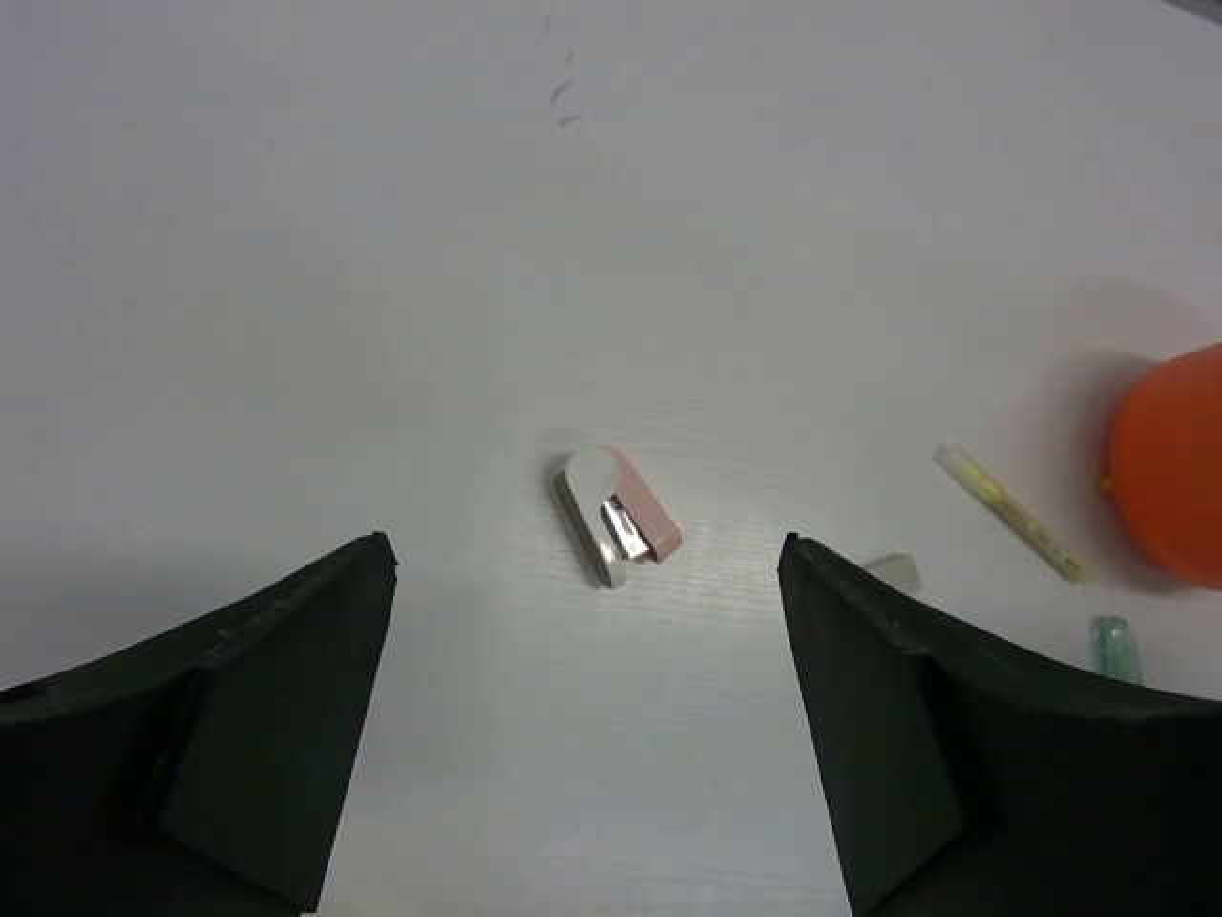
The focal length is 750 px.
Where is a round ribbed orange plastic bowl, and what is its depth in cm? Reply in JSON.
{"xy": [1165, 444], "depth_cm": 40.9}
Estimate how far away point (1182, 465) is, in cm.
39.8
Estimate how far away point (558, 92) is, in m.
0.40
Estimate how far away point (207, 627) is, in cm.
9.7
